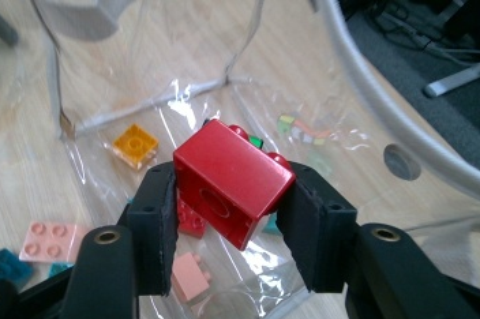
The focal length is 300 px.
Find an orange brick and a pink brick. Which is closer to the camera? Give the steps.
Orange brick: at (137, 145), depth ≈ 28.3 cm
Pink brick: at (191, 274), depth ≈ 22.6 cm
Comparison: 22.6 < 28.3
Closer to the camera: pink brick
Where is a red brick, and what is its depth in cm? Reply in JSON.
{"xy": [231, 190], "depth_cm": 8.5}
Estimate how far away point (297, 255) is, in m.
0.084
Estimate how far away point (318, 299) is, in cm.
26.4
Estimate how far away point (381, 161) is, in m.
0.348
